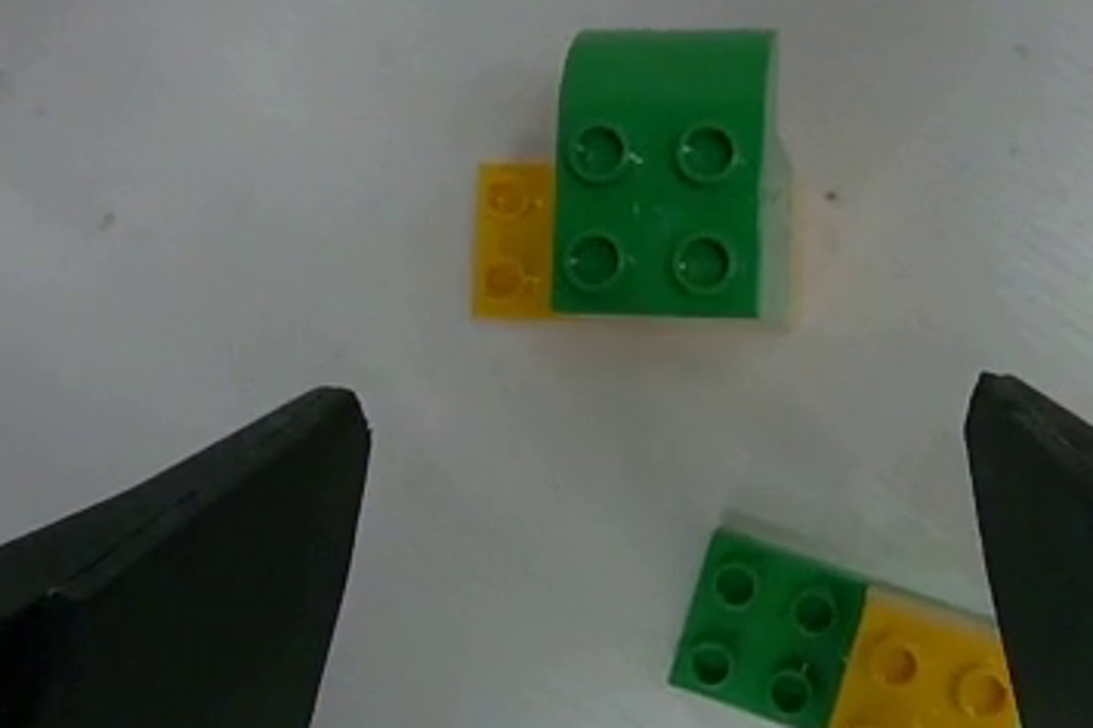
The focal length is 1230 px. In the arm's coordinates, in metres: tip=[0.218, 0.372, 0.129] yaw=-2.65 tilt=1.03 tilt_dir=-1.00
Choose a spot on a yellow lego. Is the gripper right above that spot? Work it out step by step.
Yellow lego: pixel (924, 720)
Spot straight below the gripper: (753, 420)
Offset right in the picture ≈ 0.032 m
Offset up in the picture ≈ -0.053 m
Picture right, in the arm's axes = (cos(yaw), sin(yaw)) = (cos(-2.65), sin(-2.65)) = (-0.882, -0.472)
Picture up, in the arm's axes = (-sin(yaw), cos(yaw)) = (0.472, -0.882)
Move = offset right * picture right + offset up * picture up = 0.032 * (-0.882, -0.472) + (-0.053) * (0.472, -0.882) = (-0.053, 0.032) m
Target = tip + move = (0.218, 0.372) + (-0.053, 0.032) = (0.165, 0.404) m
Length of the move = sqrt((-0.053)^2 + 0.032^2) = 0.062 m
Lined up (within 0.02 m)? 0.062 >= 0.02, so no
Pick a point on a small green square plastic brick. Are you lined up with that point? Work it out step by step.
Small green square plastic brick: pixel (773, 615)
Spot straight below the gripper: (753, 420)
Offset right in the picture ≈ 0.004 m
Offset up in the picture ≈ -0.037 m
Picture right, in the arm's axes = (cos(yaw), sin(yaw)) = (cos(-2.65), sin(-2.65)) = (-0.882, -0.472)
Picture up, in the arm's axes = (-sin(yaw), cos(yaw)) = (0.472, -0.882)
Move = offset right * picture right + offset up * picture up = 0.004 * (-0.882, -0.472) + (-0.037) * (0.472, -0.882) = (-0.021, 0.031) m
Target = tip + move = (0.218, 0.372) + (-0.021, 0.031) = (0.197, 0.403) m
Length of the move = sqrt((-0.021)^2 + 0.031^2) = 0.037 m
Lined up (within 0.02 m)? 0.037 >= 0.02, so no
